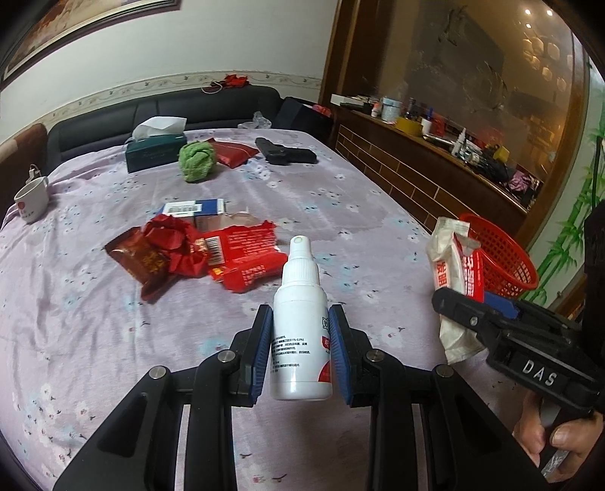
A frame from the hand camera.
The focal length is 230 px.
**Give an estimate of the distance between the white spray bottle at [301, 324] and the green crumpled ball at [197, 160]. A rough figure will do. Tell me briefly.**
14 in

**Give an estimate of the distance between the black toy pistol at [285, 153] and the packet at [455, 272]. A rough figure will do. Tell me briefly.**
17 in

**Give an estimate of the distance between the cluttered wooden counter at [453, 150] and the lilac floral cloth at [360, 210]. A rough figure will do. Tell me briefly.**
21 in

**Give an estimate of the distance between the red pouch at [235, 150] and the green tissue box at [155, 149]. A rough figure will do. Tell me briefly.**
7 in

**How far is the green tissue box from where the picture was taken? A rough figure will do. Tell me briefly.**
Looks like 15 in.

